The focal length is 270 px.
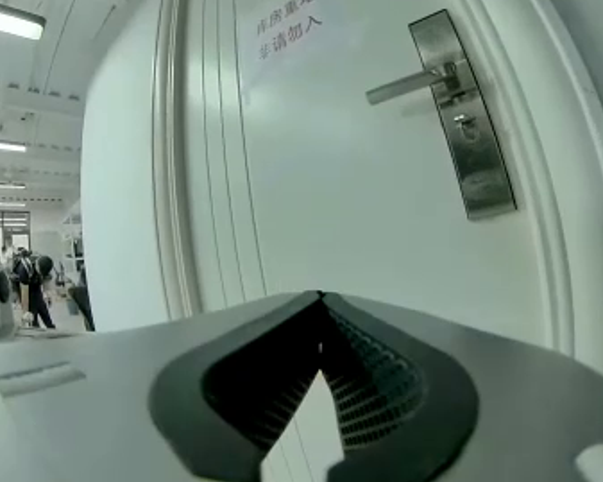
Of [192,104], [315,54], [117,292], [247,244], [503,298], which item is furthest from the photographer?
[117,292]

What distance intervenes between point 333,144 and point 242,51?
15.47 inches

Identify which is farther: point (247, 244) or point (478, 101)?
point (247, 244)

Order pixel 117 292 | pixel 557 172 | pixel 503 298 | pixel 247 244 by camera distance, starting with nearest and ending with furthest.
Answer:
pixel 557 172
pixel 503 298
pixel 247 244
pixel 117 292

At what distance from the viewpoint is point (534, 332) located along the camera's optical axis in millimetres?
320

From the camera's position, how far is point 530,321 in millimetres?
321

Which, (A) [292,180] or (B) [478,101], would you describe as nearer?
(B) [478,101]

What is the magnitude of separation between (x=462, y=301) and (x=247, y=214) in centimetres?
47.7

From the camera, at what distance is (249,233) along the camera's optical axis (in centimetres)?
64.6

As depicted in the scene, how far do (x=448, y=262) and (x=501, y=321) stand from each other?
0.12 metres

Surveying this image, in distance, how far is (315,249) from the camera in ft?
1.75

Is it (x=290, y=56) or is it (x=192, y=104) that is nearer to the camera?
(x=290, y=56)

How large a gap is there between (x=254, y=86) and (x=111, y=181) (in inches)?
40.37

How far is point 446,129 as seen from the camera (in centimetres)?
33.8

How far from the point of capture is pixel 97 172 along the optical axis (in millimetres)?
1376

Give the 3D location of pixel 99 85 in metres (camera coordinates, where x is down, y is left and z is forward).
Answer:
(-0.914, 1.377, 1.386)

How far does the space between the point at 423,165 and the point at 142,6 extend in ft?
5.13

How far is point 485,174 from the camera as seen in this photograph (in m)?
0.32

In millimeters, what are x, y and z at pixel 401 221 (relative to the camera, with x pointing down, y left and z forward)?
(-27, -159, 417)

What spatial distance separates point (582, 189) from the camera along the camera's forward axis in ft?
0.72

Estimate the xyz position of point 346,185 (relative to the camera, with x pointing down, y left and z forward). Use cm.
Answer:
(-9.6, -7.9, 46.8)

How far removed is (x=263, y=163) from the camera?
58.5cm

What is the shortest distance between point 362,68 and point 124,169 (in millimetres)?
1093
